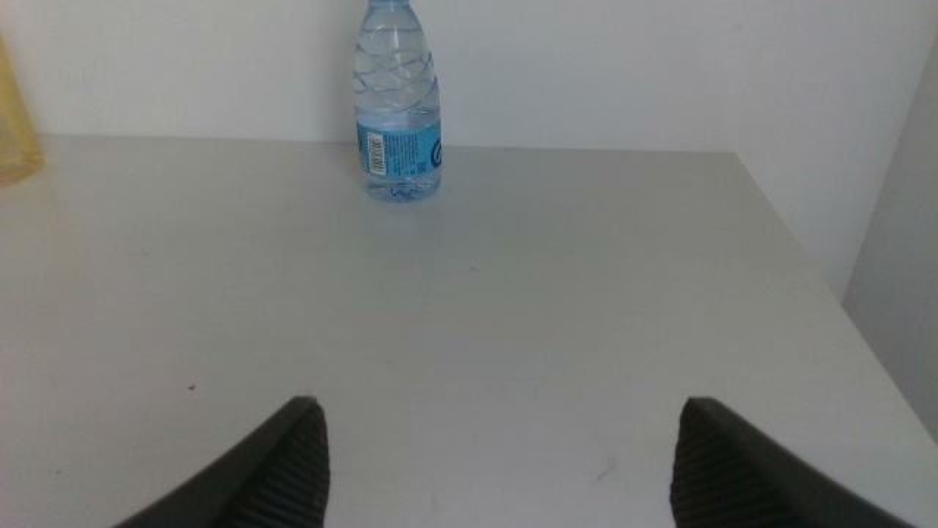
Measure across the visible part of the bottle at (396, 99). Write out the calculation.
True size ≈ 6.4 cm
Edge pixels: (355, 103), (438, 97)
Apparent size = √((438 - 355)² + (103 - 97)²) = 83 px
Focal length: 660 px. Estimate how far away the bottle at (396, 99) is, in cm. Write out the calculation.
Distance from the camera = focal length · true size / apparent size = 660 · 6.4 / 83 = 50.9 cm
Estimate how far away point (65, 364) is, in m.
0.36
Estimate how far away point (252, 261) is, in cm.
46.4
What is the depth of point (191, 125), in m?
0.65
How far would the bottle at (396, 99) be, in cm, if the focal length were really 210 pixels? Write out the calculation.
Distance from the camera = focal length · true size / apparent size = 210 · 6.4 / 83 = 16.2 cm
